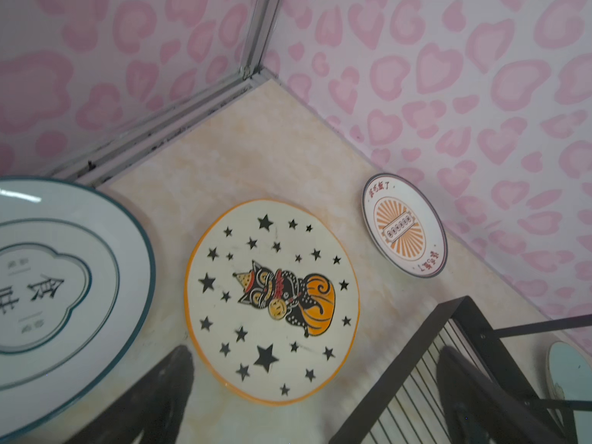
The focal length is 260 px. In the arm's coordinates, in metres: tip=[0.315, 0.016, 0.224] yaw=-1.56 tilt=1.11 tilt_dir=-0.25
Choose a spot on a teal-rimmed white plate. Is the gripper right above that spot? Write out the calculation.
Teal-rimmed white plate: at (54, 266)
Spot straight below the gripper: (207, 383)
Offset right in the picture ≈ -0.154 m
Offset up in the picture ≈ 0.086 m
Picture right, in the arm's axes = (cos(yaw), sin(yaw)) = (cos(-1.56), sin(-1.56)) = (0.011, -1.000)
Picture up, in the arm's axes = (-sin(yaw), cos(yaw)) = (1.000, 0.011)
Move = offset right · picture right + offset up · picture up = -0.154 · (0.011, -1.000) + 0.086 · (1.000, 0.011) = (0.084, 0.155) m
New position = tip + move = (0.315, 0.016) + (0.084, 0.155) = (0.399, 0.171) m
Distance to move = √(0.084² + 0.155²) = 0.176 m
Lined up (within 0.02 m)? 0.176 ≥ 0.02, so no
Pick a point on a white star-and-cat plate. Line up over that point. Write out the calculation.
White star-and-cat plate: at (272, 282)
Spot straight below the gripper: (207, 383)
Offset right in the picture ≈ 0.056 m
Offset up in the picture ≈ 0.103 m
Picture right, in the arm's axes = (cos(yaw), sin(yaw)) = (cos(-1.56), sin(-1.56)) = (0.011, -1.000)
Picture up, in the arm's axes = (-sin(yaw), cos(yaw)) = (1.000, 0.011)
Move = offset right · picture right + offset up · picture up = 0.056 · (0.011, -1.000) + 0.103 · (1.000, 0.011) = (0.104, -0.055) m
New position = tip + move = (0.315, 0.016) + (0.104, -0.055) = (0.419, -0.039) m
Distance to move = √(0.104² + (-0.055)²) = 0.118 m
Already lined up (within 0.02 m)? 0.118 ≥ 0.02, so no
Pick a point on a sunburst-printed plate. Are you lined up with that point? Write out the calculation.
Sunburst-printed plate: at (402, 219)
Spot straight below the gripper: (207, 383)
Offset right in the picture ≈ 0.307 m
Offset up in the picture ≈ 0.254 m
Picture right, in the arm's axes = (cos(yaw), sin(yaw)) = (cos(-1.56), sin(-1.56)) = (0.011, -1.000)
Picture up, in the arm's axes = (-sin(yaw), cos(yaw)) = (1.000, 0.011)
Move = offset right · picture right + offset up · picture up = 0.307 · (0.011, -1.000) + 0.254 · (1.000, 0.011) = (0.257, -0.304) m
New position = tip + move = (0.315, 0.016) + (0.257, -0.304) = (0.572, -0.288) m
Distance to move = √(0.257² + (-0.304)²) = 0.398 m
Lined up (within 0.02 m)? 0.398 ≥ 0.02, so no
